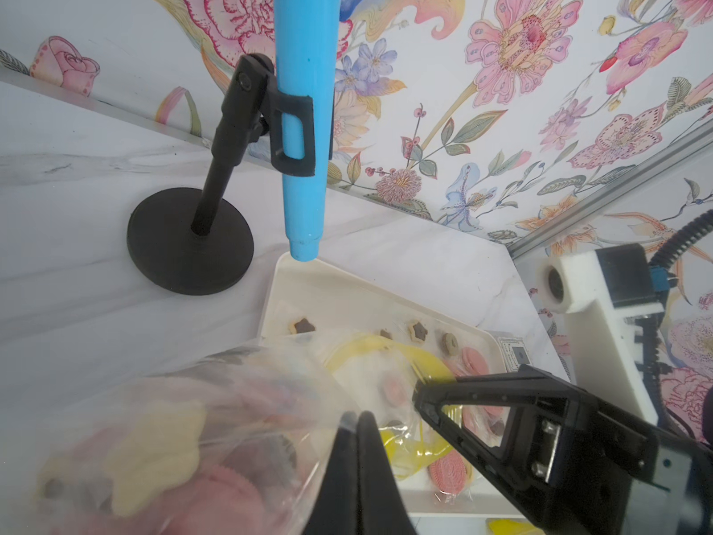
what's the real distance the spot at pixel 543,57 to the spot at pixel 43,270 57.7 cm
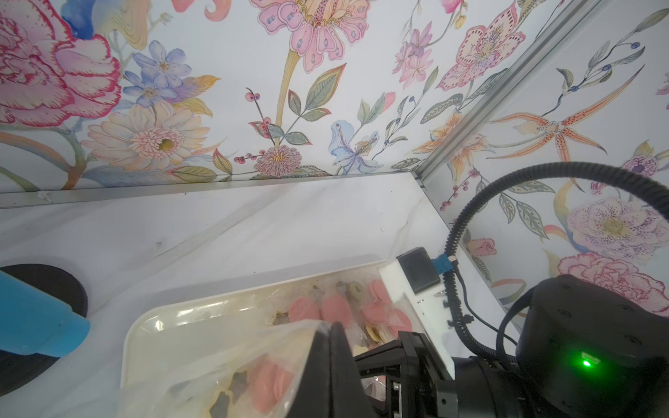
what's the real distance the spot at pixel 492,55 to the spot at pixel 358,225 40.9 cm
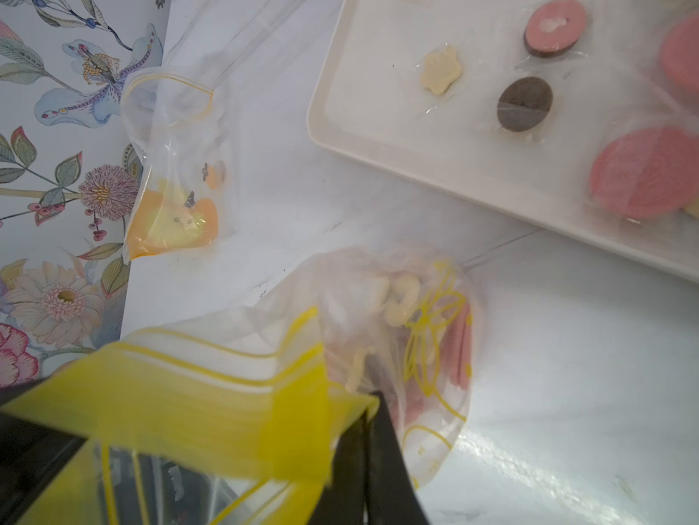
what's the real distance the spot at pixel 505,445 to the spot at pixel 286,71 37.2 cm
